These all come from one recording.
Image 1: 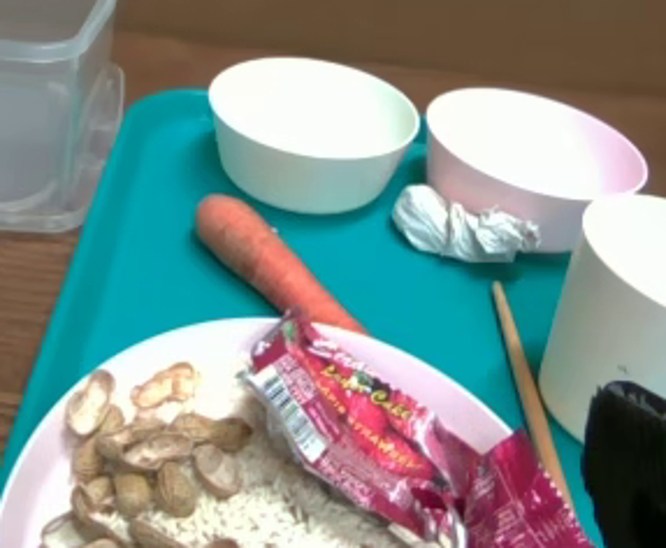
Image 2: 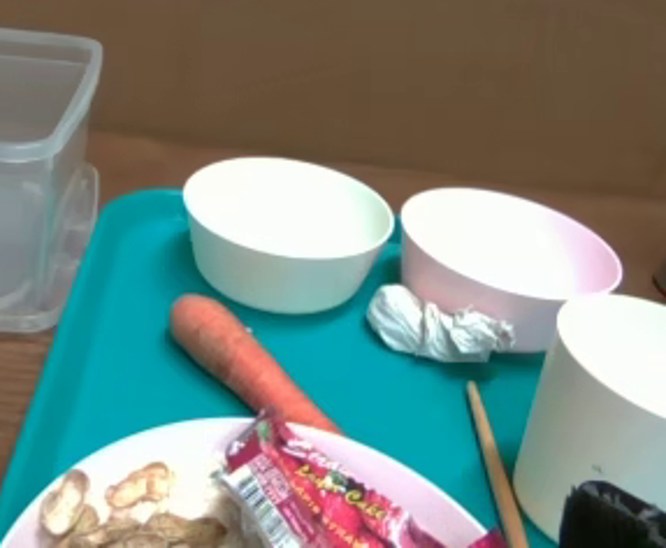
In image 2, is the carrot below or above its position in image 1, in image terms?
below
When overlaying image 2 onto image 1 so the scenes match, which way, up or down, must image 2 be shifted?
up
